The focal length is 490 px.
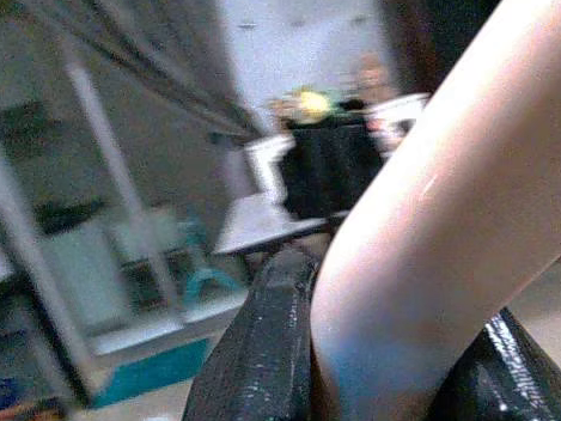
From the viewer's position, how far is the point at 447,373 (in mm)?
62

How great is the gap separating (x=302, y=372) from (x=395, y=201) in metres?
0.023

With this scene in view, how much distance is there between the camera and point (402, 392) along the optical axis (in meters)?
0.063

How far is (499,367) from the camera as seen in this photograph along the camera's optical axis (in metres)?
0.058

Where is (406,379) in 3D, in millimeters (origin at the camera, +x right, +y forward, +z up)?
(16, 62, -22)

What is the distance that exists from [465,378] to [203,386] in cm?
3.3

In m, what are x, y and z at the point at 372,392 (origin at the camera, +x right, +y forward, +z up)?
(0.012, 0.063, -0.024)

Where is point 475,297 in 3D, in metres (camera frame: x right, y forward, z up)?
(0.023, 0.056, -0.010)

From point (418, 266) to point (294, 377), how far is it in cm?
1.9

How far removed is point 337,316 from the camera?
0.062 m

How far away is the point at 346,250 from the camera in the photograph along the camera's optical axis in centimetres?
6.2

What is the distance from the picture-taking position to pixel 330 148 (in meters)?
1.012

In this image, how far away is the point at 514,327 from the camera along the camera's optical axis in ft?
0.231

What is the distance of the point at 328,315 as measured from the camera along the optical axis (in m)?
0.063

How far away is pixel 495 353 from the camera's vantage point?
0.059m
